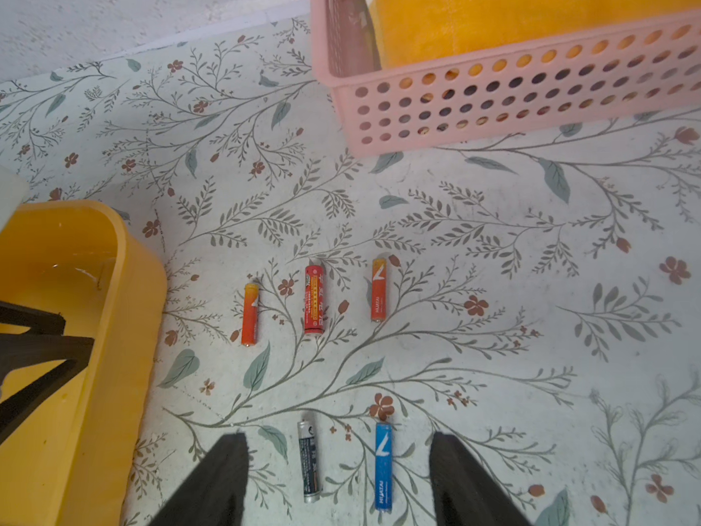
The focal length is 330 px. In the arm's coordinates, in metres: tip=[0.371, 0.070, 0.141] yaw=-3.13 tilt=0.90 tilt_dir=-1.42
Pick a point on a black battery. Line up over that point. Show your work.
Black battery: pixel (308, 461)
Spot straight below the gripper: (374, 440)
Error right in the picture ≈ -0.041 m
Error up in the picture ≈ -0.012 m
Picture right, in the arm's axes = (cos(yaw), sin(yaw)) = (cos(-3.13), sin(-3.13)) = (-1.000, -0.012)
Picture up, in the arm's axes = (-sin(yaw), cos(yaw)) = (0.012, -1.000)
Move = error right · picture right + error up · picture up = -0.041 · (-1.000, -0.012) + (-0.012) · (0.012, -1.000) = (0.041, 0.012) m
Target = tip + move = (0.371, 0.070) + (0.041, 0.012) = (0.412, 0.082) m
Distance to move = √(0.041² + 0.012²) = 0.043 m
Lined up already (within 0.02 m)? 0.043 ≥ 0.02, so no
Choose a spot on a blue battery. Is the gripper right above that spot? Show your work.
Blue battery: pixel (382, 466)
Spot straight below the gripper: (374, 440)
Error right in the picture ≈ 0.004 m
Error up in the picture ≈ -0.013 m
Picture right, in the arm's axes = (cos(yaw), sin(yaw)) = (cos(-3.13), sin(-3.13)) = (-1.000, -0.012)
Picture up, in the arm's axes = (-sin(yaw), cos(yaw)) = (0.012, -1.000)
Move = error right · picture right + error up · picture up = 0.004 · (-1.000, -0.012) + (-0.013) · (0.012, -1.000) = (-0.004, 0.013) m
Target = tip + move = (0.371, 0.070) + (-0.004, 0.013) = (0.367, 0.083) m
Distance to move = √((-0.004)² + 0.013²) = 0.014 m
Lined up (within 0.02 m)? 0.014 < 0.02, so yes
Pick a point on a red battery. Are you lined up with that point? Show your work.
Red battery: pixel (315, 298)
Spot straight below the gripper: (374, 440)
Error right in the picture ≈ -0.038 m
Error up in the picture ≈ 0.086 m
Picture right, in the arm's axes = (cos(yaw), sin(yaw)) = (cos(-3.13), sin(-3.13)) = (-1.000, -0.012)
Picture up, in the arm's axes = (-sin(yaw), cos(yaw)) = (0.012, -1.000)
Move = error right · picture right + error up · picture up = -0.038 · (-1.000, -0.012) + 0.086 · (0.012, -1.000) = (0.039, -0.086) m
Target = tip + move = (0.371, 0.070) + (0.039, -0.086) = (0.410, -0.016) m
Distance to move = √(0.039² + (-0.086)²) = 0.094 m
Lined up (within 0.02 m)? 0.094 ≥ 0.02, so no
